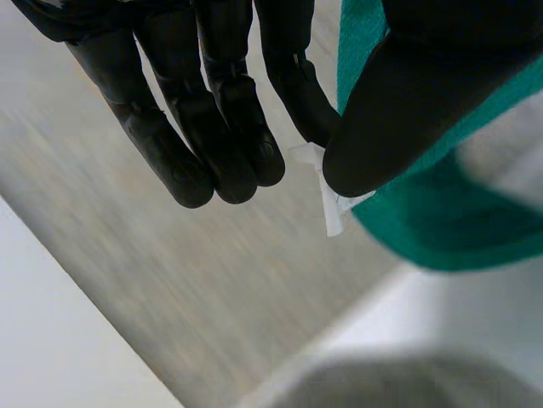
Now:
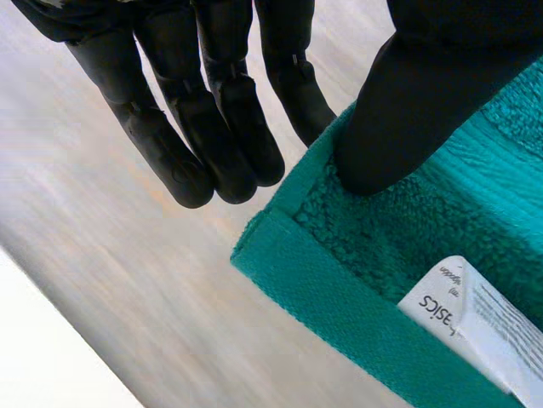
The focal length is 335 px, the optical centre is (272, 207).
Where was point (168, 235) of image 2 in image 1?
[77, 101]
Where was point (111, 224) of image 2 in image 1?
[19, 83]
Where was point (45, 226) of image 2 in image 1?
out of view
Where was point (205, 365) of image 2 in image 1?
[106, 223]
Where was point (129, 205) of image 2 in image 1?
[39, 67]
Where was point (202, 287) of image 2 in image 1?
[107, 154]
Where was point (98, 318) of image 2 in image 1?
[4, 172]
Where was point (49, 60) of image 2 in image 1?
out of view
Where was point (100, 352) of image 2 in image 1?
[6, 202]
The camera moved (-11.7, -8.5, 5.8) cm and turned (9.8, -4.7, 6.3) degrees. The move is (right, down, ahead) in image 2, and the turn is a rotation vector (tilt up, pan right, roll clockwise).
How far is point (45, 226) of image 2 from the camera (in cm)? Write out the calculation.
Match in image 1: out of view, so can't triangulate
Depth by eye: about 51.1 cm
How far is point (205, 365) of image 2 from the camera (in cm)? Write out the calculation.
Match in image 1: (106, 223)
Lens distortion: small
Corrected for the turn = (106, 223) rotated by (-9.8, 4.7, -6.3) degrees = (141, 296)
Disparity in y = 296 - 365 = -69 px
Pixels from centre = 296 - 207 = 89 px
Depth = (focal length * move down - pixels from centre * move ahead) / disparity = (335 * (-8.5) - 89 * 5.8) / (-69) = (-2847.5 - 516.2) / (-69) = -3363.7 / (-69) = 48.7 cm
